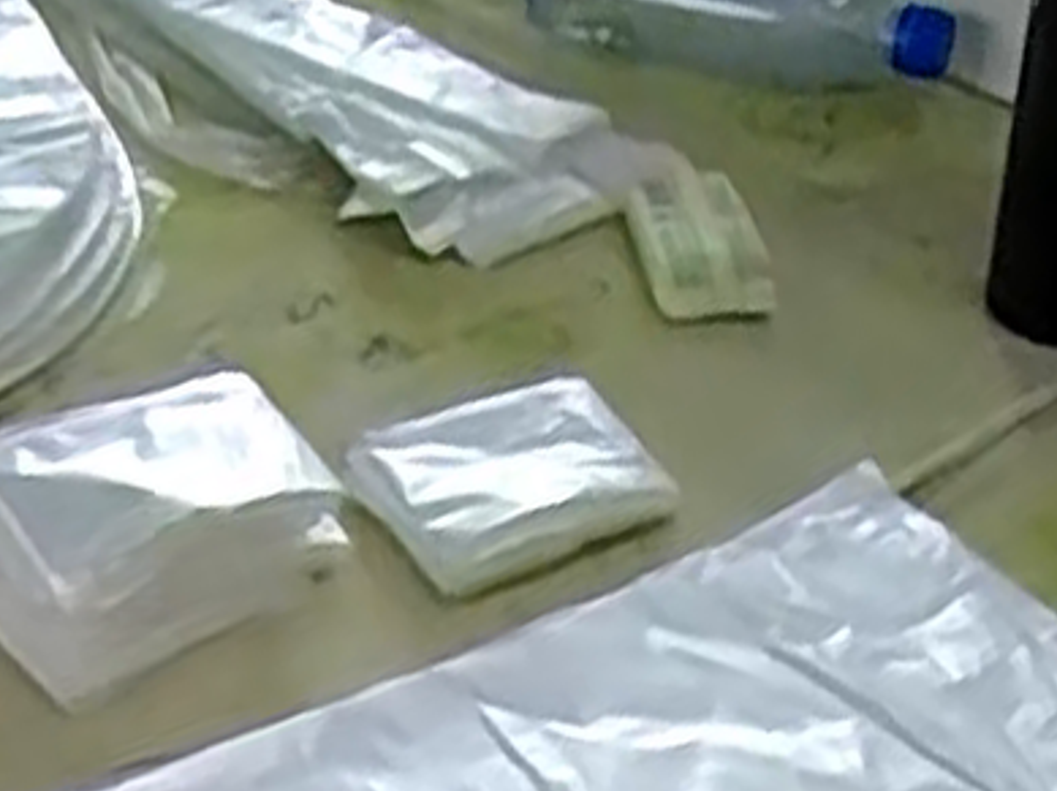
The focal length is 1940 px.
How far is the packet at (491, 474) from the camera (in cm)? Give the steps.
Edges: (386, 530), (636, 436)
Physical size ≈ 8.3 cm
Apparent size = sqrt((636 - 386)^2 + (530 - 436)^2) = 267 px
Distance = focal length * physical size / apparent size = 1940 * 8.3 / 267 = 60.3 cm
